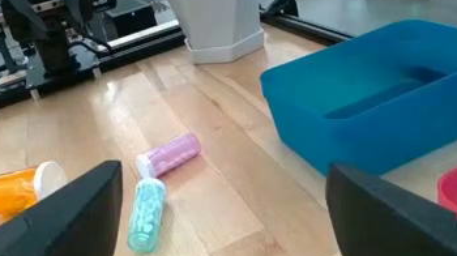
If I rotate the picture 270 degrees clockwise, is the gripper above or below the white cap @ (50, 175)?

above

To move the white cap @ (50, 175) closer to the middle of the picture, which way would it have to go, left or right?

right

